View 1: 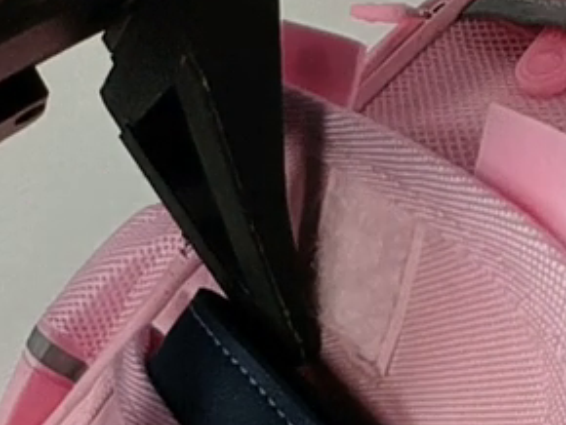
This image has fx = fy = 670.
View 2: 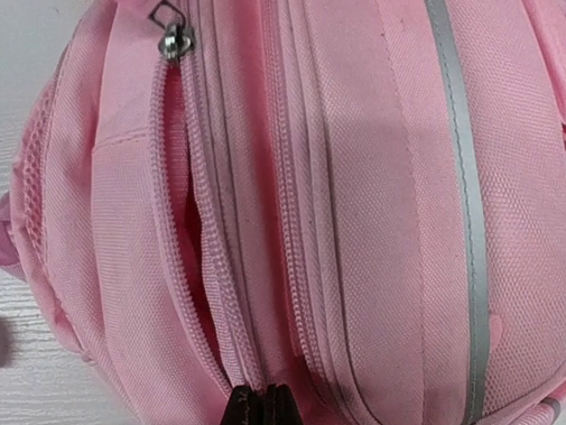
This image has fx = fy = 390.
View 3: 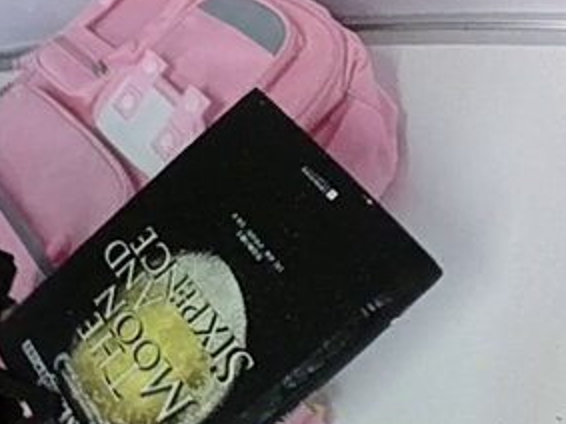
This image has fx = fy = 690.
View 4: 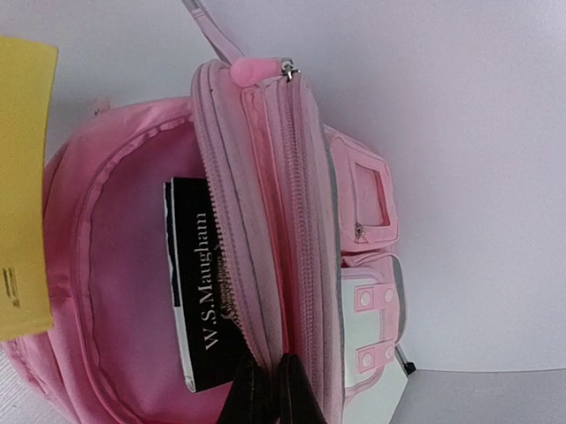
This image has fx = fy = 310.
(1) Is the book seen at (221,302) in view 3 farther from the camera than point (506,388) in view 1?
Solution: Yes
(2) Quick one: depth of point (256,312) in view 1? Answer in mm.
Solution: 132
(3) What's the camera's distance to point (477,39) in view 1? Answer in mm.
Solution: 144
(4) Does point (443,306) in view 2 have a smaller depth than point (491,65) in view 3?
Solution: Yes
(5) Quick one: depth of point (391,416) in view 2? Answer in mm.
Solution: 105
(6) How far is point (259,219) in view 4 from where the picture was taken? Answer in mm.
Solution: 90
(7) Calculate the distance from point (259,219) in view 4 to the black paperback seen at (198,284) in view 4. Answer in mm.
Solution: 87
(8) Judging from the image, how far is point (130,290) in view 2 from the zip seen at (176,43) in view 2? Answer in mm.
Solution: 71
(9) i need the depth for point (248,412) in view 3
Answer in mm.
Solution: 316
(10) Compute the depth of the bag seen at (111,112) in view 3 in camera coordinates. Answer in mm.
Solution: 529
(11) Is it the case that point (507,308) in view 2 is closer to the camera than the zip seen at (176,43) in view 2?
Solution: No
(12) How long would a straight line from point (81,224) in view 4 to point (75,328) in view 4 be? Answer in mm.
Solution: 65
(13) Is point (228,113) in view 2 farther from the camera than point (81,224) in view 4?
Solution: No
